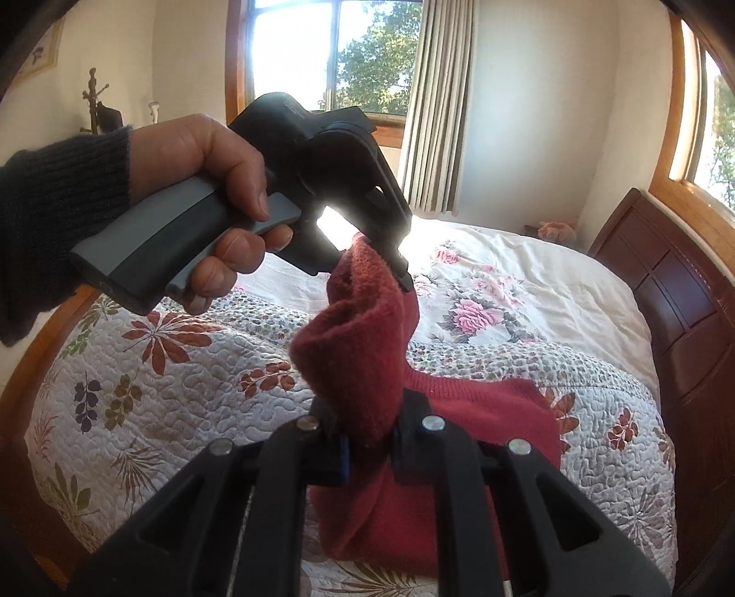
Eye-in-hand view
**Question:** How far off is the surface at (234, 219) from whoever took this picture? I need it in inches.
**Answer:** 4.9

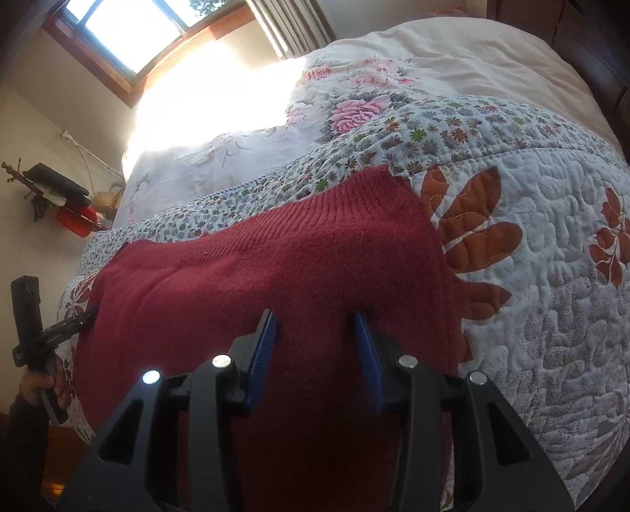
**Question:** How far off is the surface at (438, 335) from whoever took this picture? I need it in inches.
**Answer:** 4.2

